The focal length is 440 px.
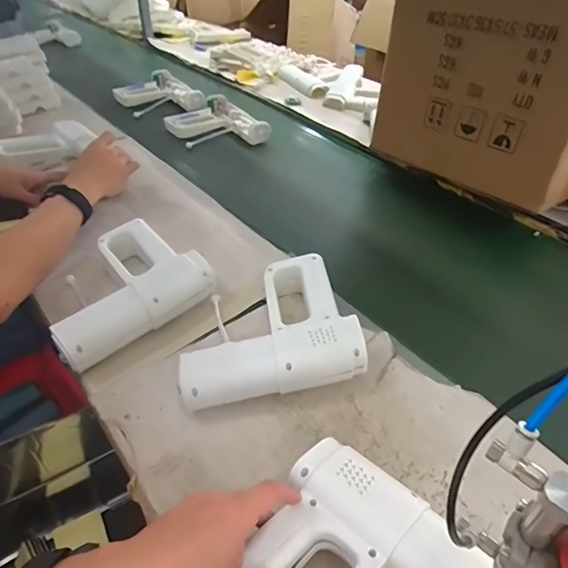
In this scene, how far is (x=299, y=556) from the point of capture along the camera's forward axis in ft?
1.167

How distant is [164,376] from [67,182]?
40.7 cm

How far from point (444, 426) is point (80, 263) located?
23.87 inches

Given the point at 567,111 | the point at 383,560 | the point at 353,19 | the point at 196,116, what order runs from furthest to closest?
the point at 353,19
the point at 196,116
the point at 567,111
the point at 383,560

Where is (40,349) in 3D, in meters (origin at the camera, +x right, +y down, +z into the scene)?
(-0.495, 0.134, 0.898)

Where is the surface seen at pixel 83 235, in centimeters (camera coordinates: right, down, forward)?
(-33.3, -8.1, 73.3)

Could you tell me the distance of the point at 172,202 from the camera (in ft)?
2.755

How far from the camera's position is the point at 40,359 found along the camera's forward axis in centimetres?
91.8

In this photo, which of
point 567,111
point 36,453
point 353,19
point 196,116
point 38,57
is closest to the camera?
point 567,111

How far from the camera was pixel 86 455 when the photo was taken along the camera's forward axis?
982 mm

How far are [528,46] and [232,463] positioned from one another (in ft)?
2.342

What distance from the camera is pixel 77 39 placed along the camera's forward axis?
83.14 inches

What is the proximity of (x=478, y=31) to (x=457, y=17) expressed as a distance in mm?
48

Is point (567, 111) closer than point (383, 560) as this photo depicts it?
No

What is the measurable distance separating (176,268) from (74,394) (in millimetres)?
635

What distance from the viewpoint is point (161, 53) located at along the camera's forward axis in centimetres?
206.8

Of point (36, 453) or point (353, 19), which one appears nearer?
point (36, 453)

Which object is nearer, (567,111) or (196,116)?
(567,111)

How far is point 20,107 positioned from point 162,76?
0.447 m

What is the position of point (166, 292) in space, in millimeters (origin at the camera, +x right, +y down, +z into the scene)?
(-153, 10, 577)

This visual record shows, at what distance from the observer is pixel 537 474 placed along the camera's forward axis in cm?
17.7

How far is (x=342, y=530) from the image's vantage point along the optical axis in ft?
1.184

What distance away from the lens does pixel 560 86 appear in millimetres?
651
